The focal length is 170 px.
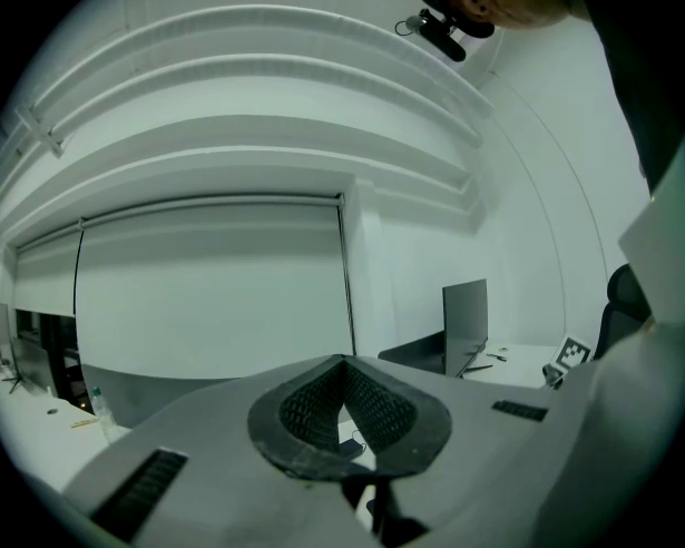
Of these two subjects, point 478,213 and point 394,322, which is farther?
point 478,213

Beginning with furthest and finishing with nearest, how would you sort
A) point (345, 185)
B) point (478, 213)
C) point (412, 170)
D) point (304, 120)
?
1. point (478, 213)
2. point (412, 170)
3. point (345, 185)
4. point (304, 120)

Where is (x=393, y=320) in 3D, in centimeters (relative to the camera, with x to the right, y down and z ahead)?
(21.3, 19.4, 66.9)

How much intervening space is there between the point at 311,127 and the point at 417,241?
0.773 metres

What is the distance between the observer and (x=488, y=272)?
100.3cm

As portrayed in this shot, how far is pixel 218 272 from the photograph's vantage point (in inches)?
26.37

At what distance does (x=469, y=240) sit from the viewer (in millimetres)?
1024

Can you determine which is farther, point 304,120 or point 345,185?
point 345,185

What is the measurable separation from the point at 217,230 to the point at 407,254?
0.935 meters

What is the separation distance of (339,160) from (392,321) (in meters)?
0.783

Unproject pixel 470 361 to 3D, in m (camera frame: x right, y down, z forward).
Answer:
(0.566, 0.389, 0.586)

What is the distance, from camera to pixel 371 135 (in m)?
0.713

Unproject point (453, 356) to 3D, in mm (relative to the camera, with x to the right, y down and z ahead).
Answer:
(386, 289, 484)

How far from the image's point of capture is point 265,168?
2.038 ft

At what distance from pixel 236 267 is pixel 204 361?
0.459m

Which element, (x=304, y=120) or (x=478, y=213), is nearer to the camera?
(x=304, y=120)

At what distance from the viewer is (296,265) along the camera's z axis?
795 mm

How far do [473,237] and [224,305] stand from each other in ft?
5.315

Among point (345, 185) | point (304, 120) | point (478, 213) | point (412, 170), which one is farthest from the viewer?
point (478, 213)

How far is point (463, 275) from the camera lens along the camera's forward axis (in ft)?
3.040

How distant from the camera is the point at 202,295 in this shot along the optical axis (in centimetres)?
62.7

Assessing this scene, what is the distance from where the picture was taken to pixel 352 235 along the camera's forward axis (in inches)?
31.79

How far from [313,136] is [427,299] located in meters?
0.991
